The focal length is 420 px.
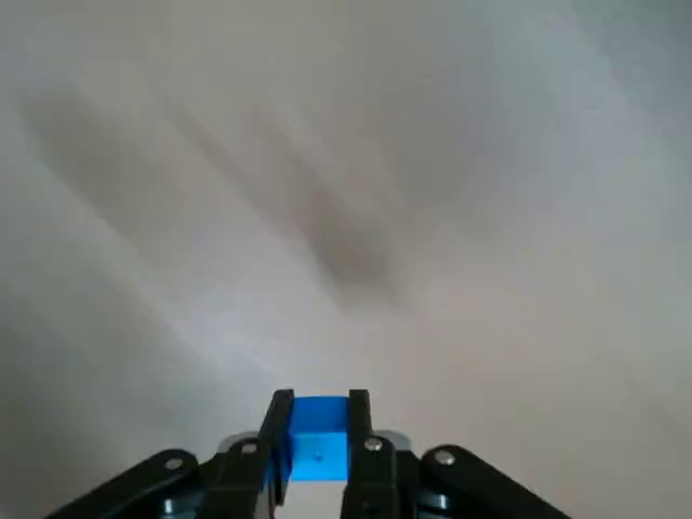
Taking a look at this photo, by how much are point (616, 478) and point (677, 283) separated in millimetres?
124

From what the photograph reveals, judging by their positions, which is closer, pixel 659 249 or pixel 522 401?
pixel 659 249

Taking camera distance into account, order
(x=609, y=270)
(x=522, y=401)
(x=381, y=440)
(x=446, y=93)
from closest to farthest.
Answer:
(x=381, y=440), (x=446, y=93), (x=609, y=270), (x=522, y=401)

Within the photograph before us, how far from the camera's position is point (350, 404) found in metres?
0.134

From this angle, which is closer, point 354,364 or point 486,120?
point 486,120

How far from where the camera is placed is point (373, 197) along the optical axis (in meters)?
0.203

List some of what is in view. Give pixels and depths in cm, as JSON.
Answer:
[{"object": "blue cube", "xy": [319, 441], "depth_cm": 12.6}]

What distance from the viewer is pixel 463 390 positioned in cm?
23.4

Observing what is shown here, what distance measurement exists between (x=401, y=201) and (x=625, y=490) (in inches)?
8.89

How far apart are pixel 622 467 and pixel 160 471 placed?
0.876ft

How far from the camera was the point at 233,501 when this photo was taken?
3.21 inches

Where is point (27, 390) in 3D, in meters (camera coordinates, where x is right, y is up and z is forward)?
(-0.170, -0.069, 0.221)

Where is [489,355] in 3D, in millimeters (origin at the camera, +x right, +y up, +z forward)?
(78, -51, 229)

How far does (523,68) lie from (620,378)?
176 mm

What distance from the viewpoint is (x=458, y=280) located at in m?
0.217

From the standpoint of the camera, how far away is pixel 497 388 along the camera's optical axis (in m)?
0.234

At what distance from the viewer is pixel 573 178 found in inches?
7.96

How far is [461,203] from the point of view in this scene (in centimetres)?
20.5
